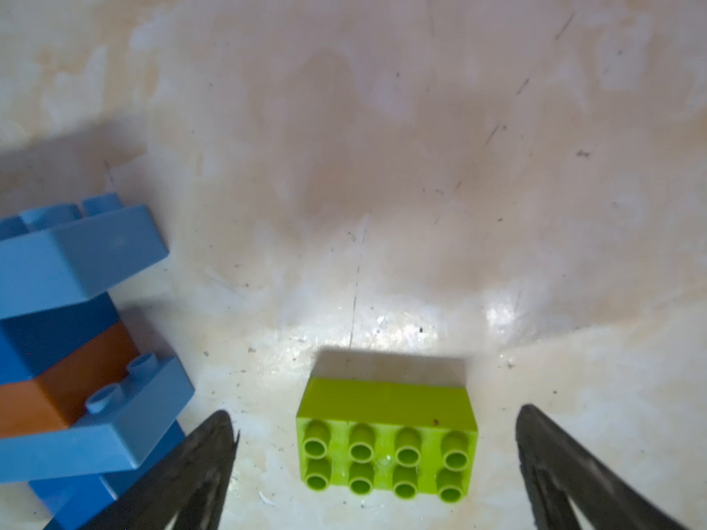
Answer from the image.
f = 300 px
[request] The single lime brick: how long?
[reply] 6.4 centimetres
